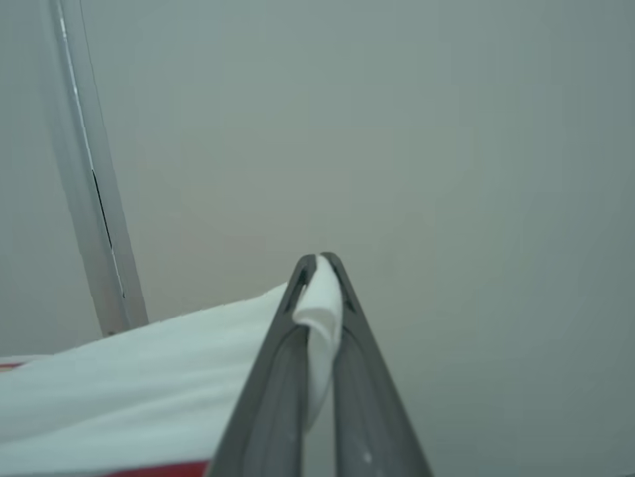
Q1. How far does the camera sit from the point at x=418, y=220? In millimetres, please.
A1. About 492 millimetres.

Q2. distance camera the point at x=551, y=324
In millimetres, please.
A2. About 539 millimetres.

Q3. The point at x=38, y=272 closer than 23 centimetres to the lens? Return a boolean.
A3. False

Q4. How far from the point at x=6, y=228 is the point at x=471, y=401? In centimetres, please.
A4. About 78.4 centimetres.

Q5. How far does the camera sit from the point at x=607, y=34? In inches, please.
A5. About 17.7 inches.

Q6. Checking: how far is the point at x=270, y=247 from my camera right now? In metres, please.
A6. About 0.487 metres.

